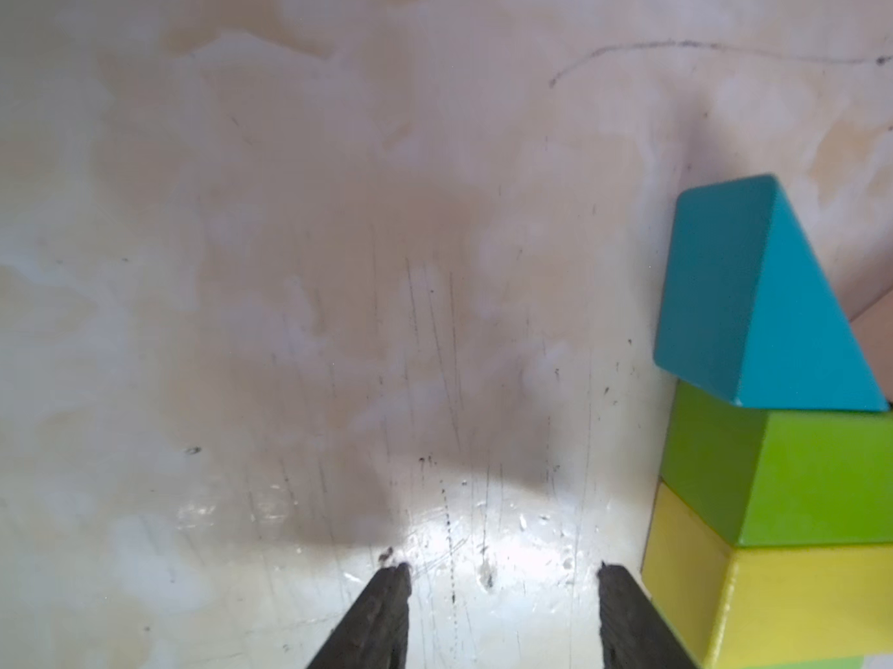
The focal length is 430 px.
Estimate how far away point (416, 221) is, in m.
0.09
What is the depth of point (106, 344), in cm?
8.6
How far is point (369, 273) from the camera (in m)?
0.09
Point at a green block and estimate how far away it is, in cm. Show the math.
Position in the image: (782, 475)
Edges: (809, 544), (825, 411)
Size in the image = √((825 − 809)² + (544 − 411)²) = 134 px
Actual size ≈ 2.9 cm
Depth = focal length × actual size ÷ size in the image = 430 × 2.9 ÷ 134 = 9.3 cm
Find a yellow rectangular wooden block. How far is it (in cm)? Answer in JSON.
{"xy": [756, 605], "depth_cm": 9.7}
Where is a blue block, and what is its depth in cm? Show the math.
Position in the image: (756, 338)
Edges: (681, 195), (783, 408)
Size in the image = √((783 − 681)² + (408 − 195)²) = 236 px
Actual size ≈ 4.9 cm
Depth = focal length × actual size ÷ size in the image = 430 × 4.9 ÷ 236 = 8.9 cm
